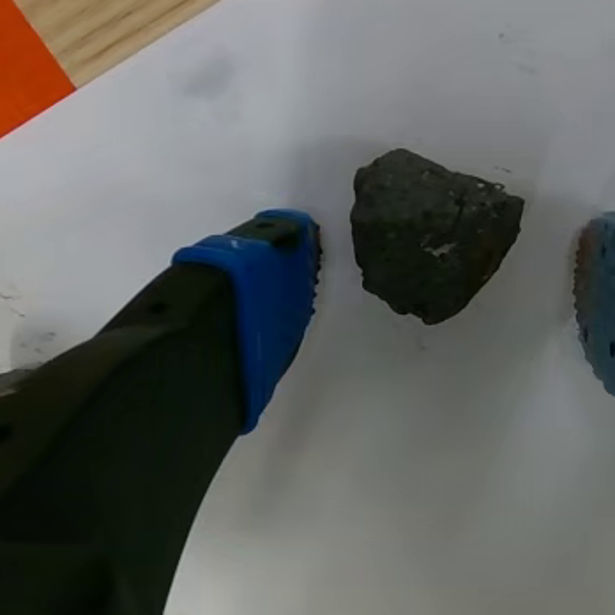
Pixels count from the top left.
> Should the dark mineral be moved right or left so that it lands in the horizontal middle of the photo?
left
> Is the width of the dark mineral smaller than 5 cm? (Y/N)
Y
